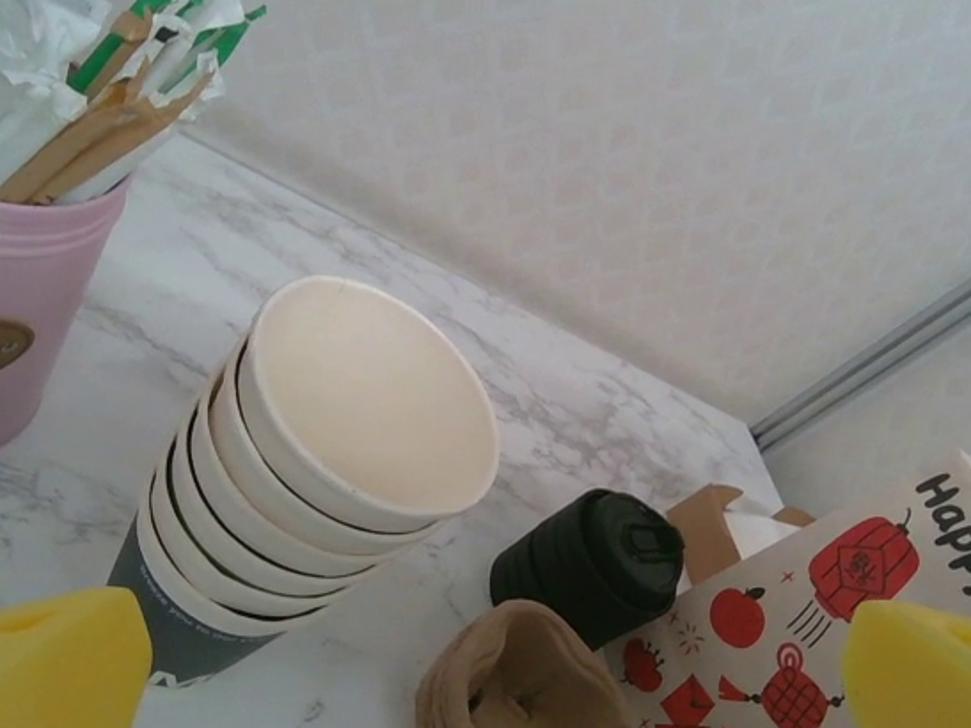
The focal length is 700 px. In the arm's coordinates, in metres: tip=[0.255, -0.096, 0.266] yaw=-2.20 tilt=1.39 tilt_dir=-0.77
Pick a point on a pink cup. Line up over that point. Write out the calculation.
Pink cup: at (7, 267)
Spot straight below the gripper: below the image
Gap right in the image ≈ -0.109 m
Gap up in the image ≈ 0.148 m
Image right, in the arm's axes = (cos(yaw), sin(yaw)) = (cos(-2.20), sin(-2.20)) = (-0.589, -0.808)
Image up, in the arm's axes = (-sin(yaw), cos(yaw)) = (0.808, -0.589)
Move = gap right × image right + gap up × image up = -0.109 × (-0.589, -0.808) + 0.148 × (0.808, -0.589) = (0.184, 0.001) m
Goal = tip + move = (0.255, -0.096) + (0.184, 0.001) = (0.439, -0.095) m
Distance to move = √(0.184² + 0.001²) = 0.184 m
Lined up already (within 0.02 m)? 0.184 ≥ 0.02, so no
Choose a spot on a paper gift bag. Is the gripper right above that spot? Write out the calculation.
Paper gift bag: at (730, 679)
Spot straight below the gripper: below the image
Gap right in the image ≈ 0.311 m
Gap up in the image ≈ 0.154 m
Image right, in the arm's axes = (cos(yaw), sin(yaw)) = (cos(-2.20), sin(-2.20)) = (-0.589, -0.808)
Image up, in the arm's axes = (-sin(yaw), cos(yaw)) = (0.808, -0.589)
Move = gap right × image right + gap up × image up = 0.311 × (-0.589, -0.808) + 0.154 × (0.808, -0.589) = (-0.059, -0.342) m
Goal = tip + move = (0.255, -0.096) + (-0.059, -0.342) = (0.196, -0.438) m
Distance to move = √((-0.059)² + (-0.342)²) = 0.347 m
Lined up (within 0.02 m)? 0.347 ≥ 0.02, so no
